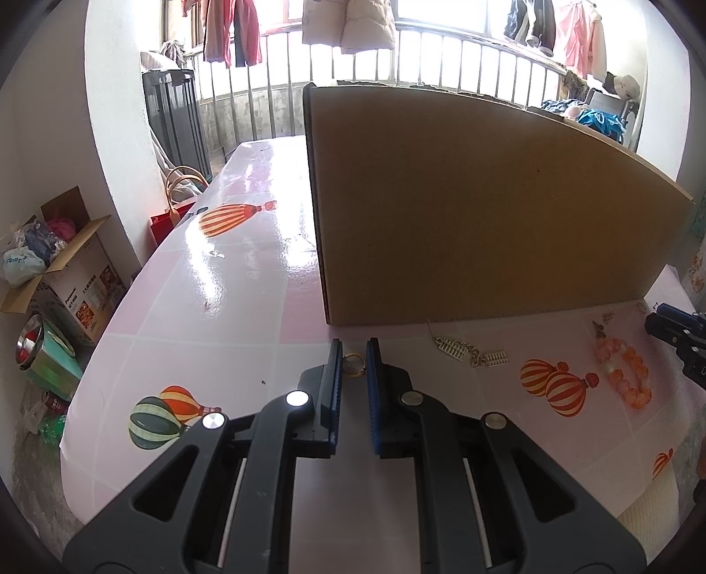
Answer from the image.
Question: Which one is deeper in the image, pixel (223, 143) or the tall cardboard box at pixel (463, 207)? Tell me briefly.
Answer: Pixel (223, 143) lies farther out.

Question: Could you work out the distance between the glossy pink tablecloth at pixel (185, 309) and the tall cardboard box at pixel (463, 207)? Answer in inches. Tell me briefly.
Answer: Approximately 6.7 inches.

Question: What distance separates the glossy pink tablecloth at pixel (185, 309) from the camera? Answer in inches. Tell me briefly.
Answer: 6.0 inches, roughly.

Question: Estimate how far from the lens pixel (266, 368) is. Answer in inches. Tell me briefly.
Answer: I'd estimate 5.0 inches.

